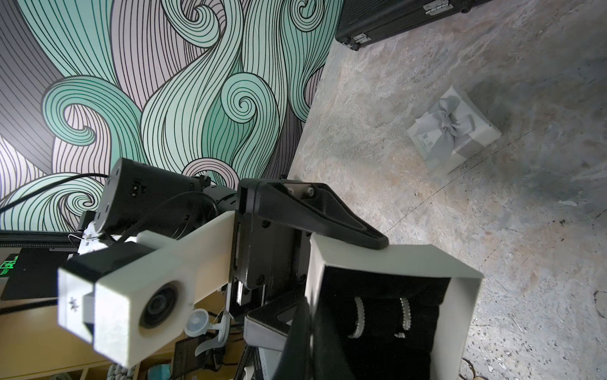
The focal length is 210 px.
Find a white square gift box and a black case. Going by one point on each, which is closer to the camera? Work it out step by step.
White square gift box: pixel (452, 131), depth ≈ 24.2 cm
Black case: pixel (371, 20), depth ≈ 36.8 cm
Comparison: 24.2 < 36.8
Closer to the camera: white square gift box
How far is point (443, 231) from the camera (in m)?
0.277
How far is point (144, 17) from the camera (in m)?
0.482
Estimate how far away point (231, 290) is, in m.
0.158
